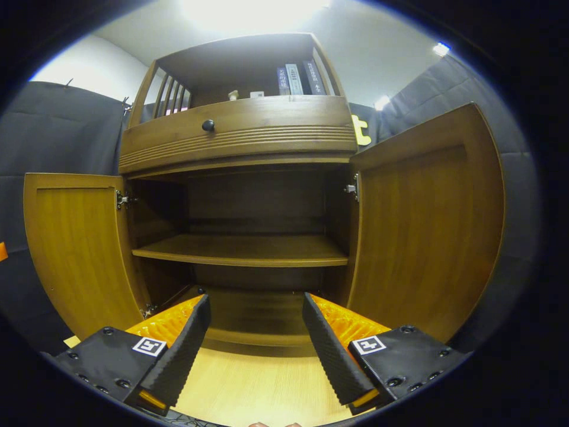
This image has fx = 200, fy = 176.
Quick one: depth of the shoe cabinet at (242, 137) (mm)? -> 325 mm.
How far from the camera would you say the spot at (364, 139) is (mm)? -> I'd estimate 1112 mm.
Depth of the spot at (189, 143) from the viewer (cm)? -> It's roughly 32.8 cm from the lens.
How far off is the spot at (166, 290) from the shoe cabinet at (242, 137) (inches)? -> Roughly 23.6 in in a straight line.
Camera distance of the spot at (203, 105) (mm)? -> Approximately 659 mm.
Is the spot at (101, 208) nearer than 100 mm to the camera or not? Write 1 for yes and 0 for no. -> 0
